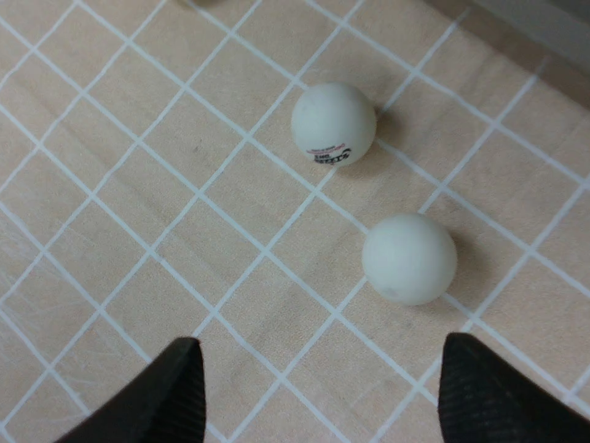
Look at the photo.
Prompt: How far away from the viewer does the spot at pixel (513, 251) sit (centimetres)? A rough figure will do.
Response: About 25 cm from the camera.

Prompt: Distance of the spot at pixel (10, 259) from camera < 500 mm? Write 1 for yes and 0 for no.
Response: 1

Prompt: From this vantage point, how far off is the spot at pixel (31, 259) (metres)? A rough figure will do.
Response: The camera is 0.31 m from the spot at pixel (31, 259).

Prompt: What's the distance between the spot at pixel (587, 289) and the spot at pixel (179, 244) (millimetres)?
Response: Straight line: 192 mm.

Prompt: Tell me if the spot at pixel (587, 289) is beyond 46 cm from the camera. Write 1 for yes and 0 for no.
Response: 0

